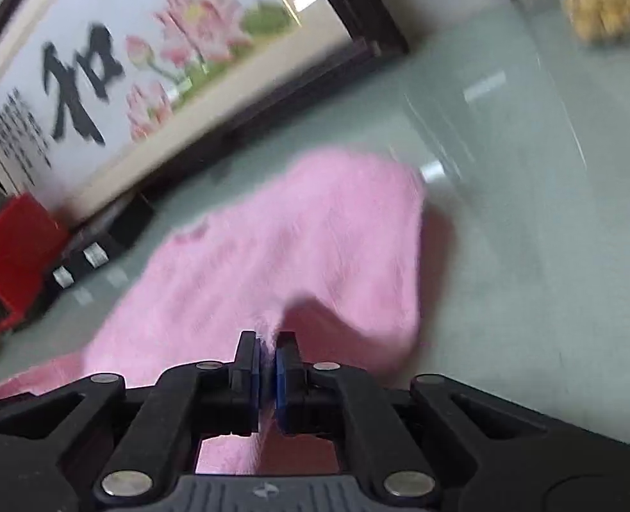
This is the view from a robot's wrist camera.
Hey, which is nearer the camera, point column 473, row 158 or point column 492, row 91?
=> point column 473, row 158
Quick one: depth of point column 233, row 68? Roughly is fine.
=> 0.56 meters
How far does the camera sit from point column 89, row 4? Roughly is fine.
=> 0.57 meters
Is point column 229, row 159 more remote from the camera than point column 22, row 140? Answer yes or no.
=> no
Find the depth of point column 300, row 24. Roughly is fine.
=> 0.50 meters
